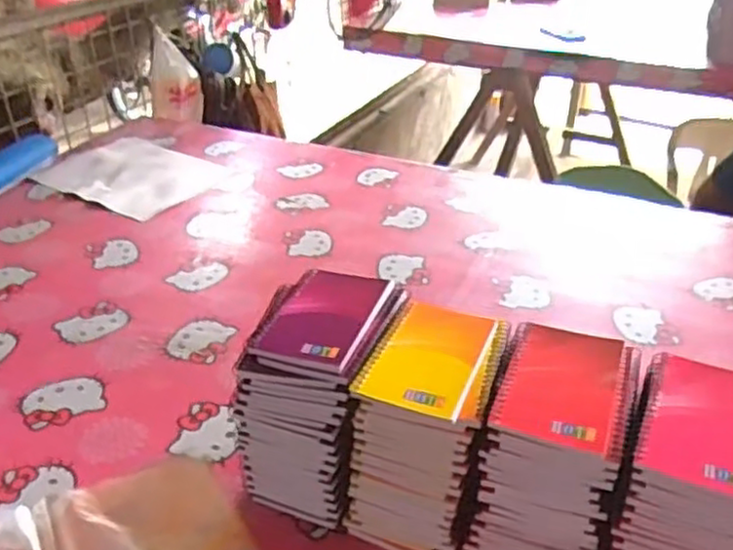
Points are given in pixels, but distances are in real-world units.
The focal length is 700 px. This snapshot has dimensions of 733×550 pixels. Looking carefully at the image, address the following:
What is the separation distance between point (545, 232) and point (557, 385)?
0.565 m

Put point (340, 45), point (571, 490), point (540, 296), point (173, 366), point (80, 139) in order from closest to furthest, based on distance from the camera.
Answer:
point (571, 490), point (173, 366), point (540, 296), point (80, 139), point (340, 45)

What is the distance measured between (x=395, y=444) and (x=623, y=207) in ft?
2.452

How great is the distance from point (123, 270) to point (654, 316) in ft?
2.313

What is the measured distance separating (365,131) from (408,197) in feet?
4.670

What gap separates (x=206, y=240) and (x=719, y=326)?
705 mm

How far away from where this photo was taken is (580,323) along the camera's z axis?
2.841ft

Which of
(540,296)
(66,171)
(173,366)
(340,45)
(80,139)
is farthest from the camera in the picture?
(340,45)

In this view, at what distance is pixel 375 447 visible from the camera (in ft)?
1.803

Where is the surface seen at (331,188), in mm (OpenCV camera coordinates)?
(-58, -145, 1186)

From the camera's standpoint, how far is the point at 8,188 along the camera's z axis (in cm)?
116.9

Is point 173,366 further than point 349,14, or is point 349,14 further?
point 349,14

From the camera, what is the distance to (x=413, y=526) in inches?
22.46

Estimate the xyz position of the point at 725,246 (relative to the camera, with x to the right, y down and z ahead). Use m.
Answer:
(0.519, -0.042, 1.011)

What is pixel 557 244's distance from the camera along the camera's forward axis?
40.20 inches

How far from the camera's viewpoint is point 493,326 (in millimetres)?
591

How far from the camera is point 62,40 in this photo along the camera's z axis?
1.321m

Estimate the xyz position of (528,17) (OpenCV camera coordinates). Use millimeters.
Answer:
(581, -923, 2514)

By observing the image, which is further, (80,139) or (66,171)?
(80,139)

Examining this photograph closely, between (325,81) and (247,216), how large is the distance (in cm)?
117.4

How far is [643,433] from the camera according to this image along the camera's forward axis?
48.5 centimetres

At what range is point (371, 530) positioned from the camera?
23.21 inches

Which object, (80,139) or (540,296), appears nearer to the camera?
(540,296)
